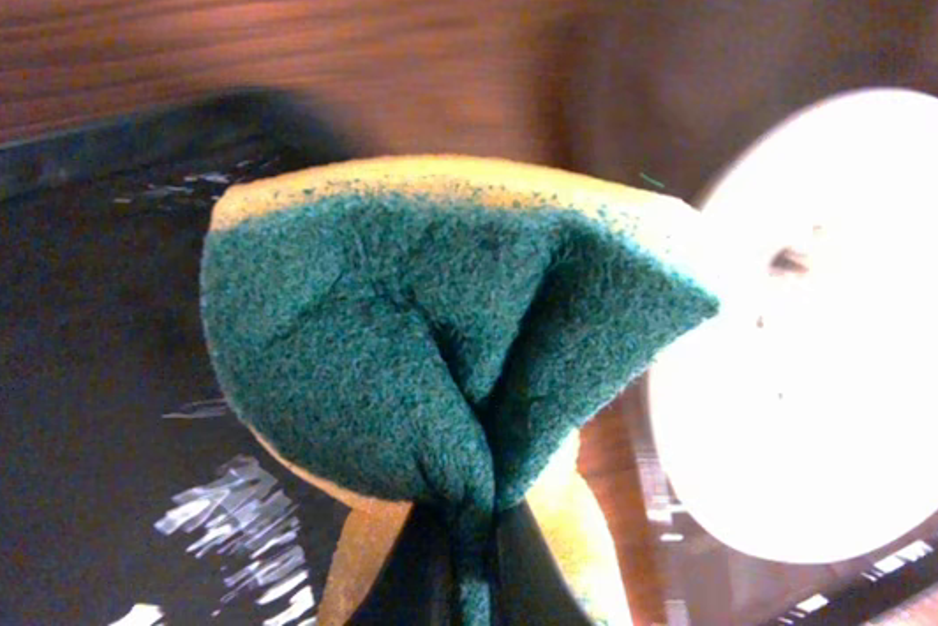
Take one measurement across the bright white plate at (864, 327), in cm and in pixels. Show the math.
Actual size ≈ 20.8 cm
Edge pixels: (780, 562), (927, 96)
Size in the image = √((927 − 780)² + (562 − 96)²) = 489 px
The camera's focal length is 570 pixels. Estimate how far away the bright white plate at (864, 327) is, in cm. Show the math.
Depth = focal length × actual size / size in the image = 570 × 20.8 / 489 = 24.2 cm
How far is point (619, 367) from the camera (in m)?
0.081
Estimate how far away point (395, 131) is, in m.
0.183
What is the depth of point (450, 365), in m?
0.086
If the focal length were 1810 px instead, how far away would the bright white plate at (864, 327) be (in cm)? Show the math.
Depth = focal length × actual size / size in the image = 1810 × 20.8 / 489 = 77.0 cm
